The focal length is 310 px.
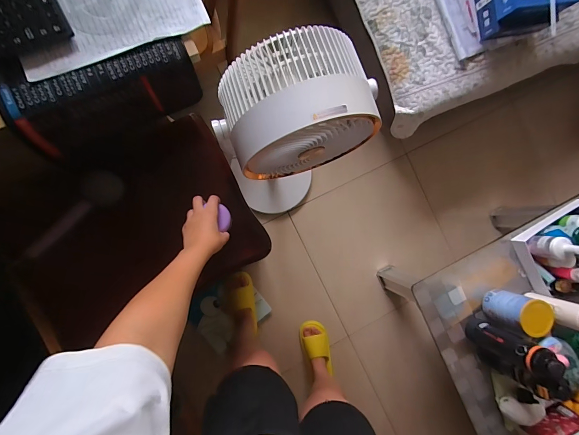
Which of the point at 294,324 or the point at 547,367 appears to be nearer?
the point at 547,367

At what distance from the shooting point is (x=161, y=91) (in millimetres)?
526

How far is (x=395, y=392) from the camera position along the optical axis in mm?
1342

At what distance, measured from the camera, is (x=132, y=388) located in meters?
0.243

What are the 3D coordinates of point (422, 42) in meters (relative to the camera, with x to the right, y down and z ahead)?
(0.424, -0.557, 0.973)

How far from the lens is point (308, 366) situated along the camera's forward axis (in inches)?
49.14

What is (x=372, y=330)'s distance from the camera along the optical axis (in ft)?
4.399

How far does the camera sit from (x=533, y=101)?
1.434 metres

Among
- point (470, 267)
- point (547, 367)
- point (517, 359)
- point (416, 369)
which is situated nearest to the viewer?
point (547, 367)

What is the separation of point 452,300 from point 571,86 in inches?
47.90

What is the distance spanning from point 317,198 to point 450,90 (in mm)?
609

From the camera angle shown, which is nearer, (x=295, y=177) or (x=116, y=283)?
(x=116, y=283)

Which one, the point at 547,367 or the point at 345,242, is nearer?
the point at 547,367

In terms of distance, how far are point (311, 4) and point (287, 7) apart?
0.301 feet

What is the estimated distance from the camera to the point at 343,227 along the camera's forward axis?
4.409ft

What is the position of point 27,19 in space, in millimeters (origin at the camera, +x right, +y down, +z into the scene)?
(-388, -293, 454)

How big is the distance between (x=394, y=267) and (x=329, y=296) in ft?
1.019

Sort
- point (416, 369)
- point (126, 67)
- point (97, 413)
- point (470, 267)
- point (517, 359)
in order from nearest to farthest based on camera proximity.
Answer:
point (97, 413) < point (126, 67) < point (517, 359) < point (470, 267) < point (416, 369)

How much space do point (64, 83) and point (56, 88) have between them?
0.014 m

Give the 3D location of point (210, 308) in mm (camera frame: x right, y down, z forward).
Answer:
(-319, 370, 1242)

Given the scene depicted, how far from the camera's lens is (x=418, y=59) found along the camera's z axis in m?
0.978

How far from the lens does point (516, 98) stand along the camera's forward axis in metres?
1.446

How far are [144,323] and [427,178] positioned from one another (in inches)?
57.00
